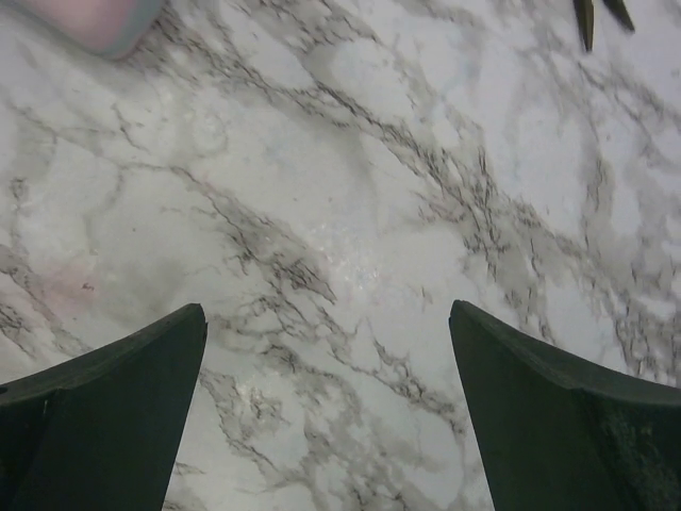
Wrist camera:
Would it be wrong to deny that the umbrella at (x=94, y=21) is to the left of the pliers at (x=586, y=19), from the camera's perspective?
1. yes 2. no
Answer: 1. yes
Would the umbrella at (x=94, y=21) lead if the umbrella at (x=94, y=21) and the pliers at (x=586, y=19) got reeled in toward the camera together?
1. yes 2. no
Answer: 1. yes
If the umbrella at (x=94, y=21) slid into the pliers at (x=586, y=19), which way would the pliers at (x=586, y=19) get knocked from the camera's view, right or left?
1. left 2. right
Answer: 2. right
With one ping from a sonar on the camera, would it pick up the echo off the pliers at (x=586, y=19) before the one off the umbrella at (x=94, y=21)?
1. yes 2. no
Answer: 2. no
